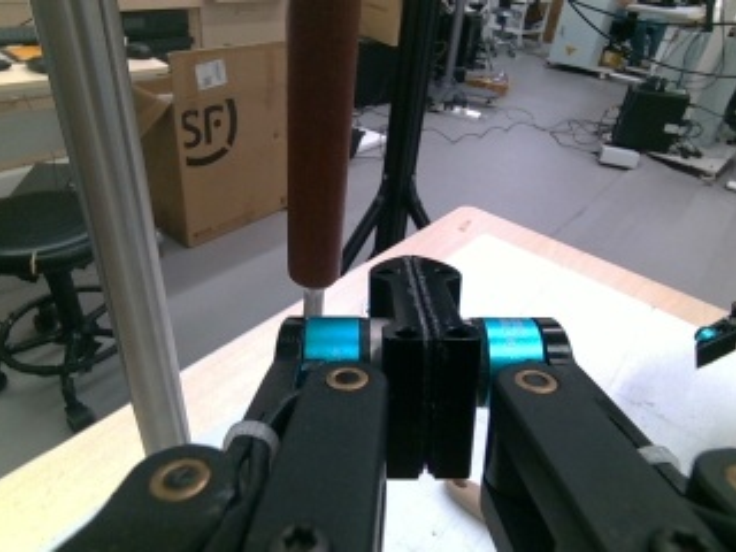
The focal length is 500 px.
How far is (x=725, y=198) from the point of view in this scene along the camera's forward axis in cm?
267.5

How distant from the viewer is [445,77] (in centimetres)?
358.4

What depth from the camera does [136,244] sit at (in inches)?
5.76

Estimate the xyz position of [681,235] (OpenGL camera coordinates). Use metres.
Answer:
(1.421, 0.183, -2.267)

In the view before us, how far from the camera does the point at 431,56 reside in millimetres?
1425

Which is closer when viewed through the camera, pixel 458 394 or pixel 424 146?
pixel 458 394

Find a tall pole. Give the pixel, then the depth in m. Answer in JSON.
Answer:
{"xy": [109, 219], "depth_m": 0.139}

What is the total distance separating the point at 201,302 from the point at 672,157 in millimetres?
2790

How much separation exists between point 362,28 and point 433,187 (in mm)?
1520

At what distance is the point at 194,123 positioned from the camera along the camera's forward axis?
1.590 m

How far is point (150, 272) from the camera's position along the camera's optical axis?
0.504 feet

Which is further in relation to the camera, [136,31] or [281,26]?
[281,26]

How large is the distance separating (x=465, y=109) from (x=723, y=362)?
10.407 ft

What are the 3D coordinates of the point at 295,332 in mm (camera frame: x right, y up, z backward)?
(-13, -10, -90)

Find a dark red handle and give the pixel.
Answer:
(320, 139)

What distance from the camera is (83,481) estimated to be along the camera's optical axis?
0.403m

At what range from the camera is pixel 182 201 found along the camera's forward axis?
1705 mm

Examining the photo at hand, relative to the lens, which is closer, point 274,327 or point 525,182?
point 274,327

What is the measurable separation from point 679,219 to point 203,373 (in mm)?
2557
